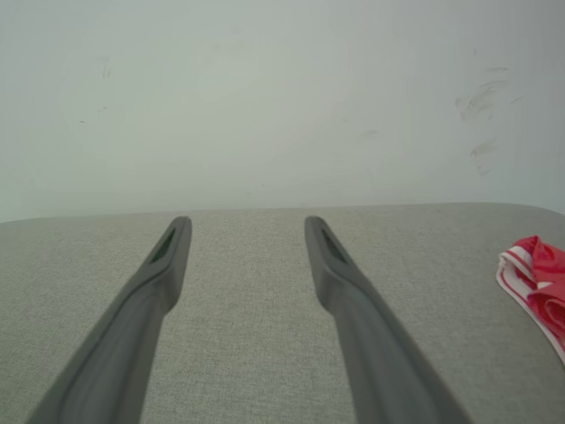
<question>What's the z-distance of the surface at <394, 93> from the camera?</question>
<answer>The surface at <394, 93> sits about 56.5 centimeters away.</answer>
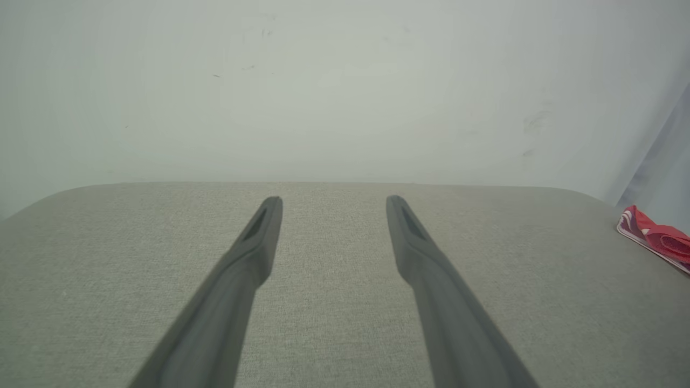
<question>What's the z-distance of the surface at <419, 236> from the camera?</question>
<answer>The surface at <419, 236> sits about 8.2 centimeters away.</answer>
